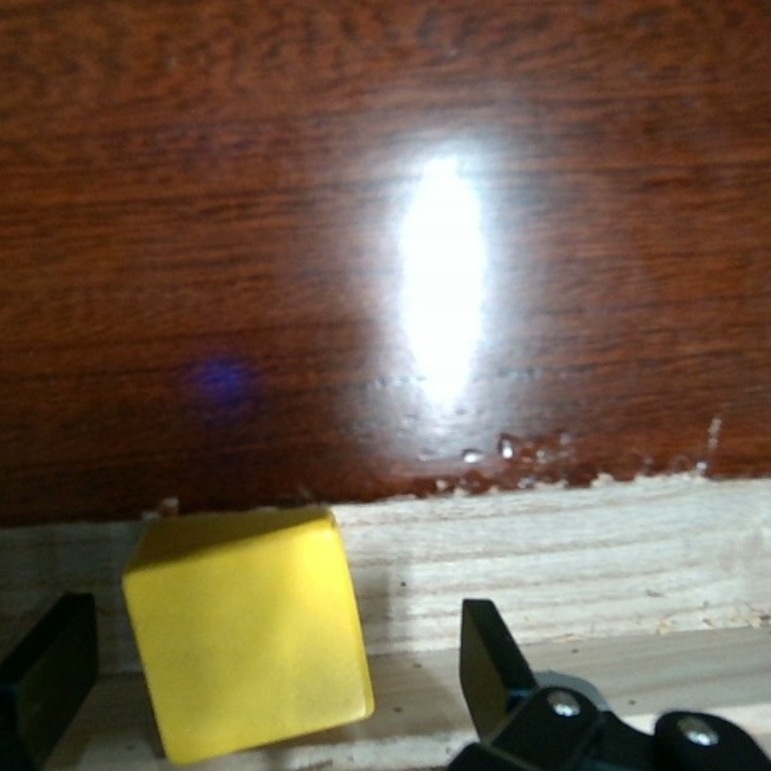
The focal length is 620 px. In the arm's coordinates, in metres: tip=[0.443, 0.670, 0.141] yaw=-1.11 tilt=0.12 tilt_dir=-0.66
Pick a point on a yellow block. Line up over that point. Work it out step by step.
Yellow block: at (249, 635)
Going straight down, the gripper lands at: (284, 614)
Gap right in the image ≈ -0.009 m
Gap up in the image ≈ 0.006 m (measured in the arm's xy plane; from this camera angle, the point appears below the landing spot)
Image right, in the arm's axes = (cos(yaw), sin(yaw)) = (cos(-1.11), sin(-1.11)) = (0.445, -0.896)
Image up, in the arm's axes = (-sin(yaw), cos(yaw)) = (0.896, 0.445)
Move = gap right · image right + gap up · image up = -0.009 · (0.445, -0.896) + 0.006 · (0.896, 0.445) = (0.001, 0.011) m
New position = tip + move = (0.443, 0.670) + (0.001, 0.011) = (0.444, 0.681) m
Distance to move = √(0.001² + 0.011²) = 0.011 m
Lined up already (within 0.02 m)? 0.011 < 0.02, so yes
